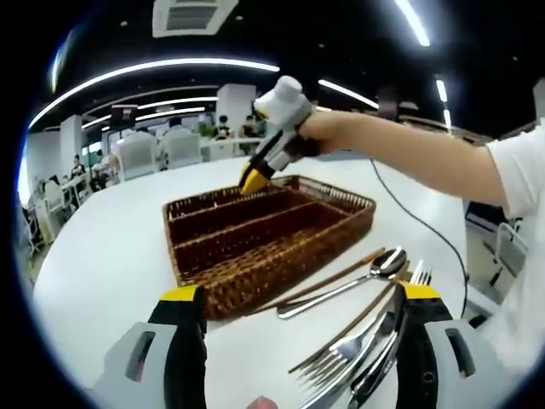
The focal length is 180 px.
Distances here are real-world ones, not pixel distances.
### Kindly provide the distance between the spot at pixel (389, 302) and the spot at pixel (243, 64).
4.188 meters

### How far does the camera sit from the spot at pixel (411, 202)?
0.468 meters

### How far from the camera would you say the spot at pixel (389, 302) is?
0.171 meters

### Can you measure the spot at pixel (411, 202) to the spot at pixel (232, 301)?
0.540 meters

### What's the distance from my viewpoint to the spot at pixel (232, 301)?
0.158 meters

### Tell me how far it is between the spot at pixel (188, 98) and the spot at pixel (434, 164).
4.907 meters

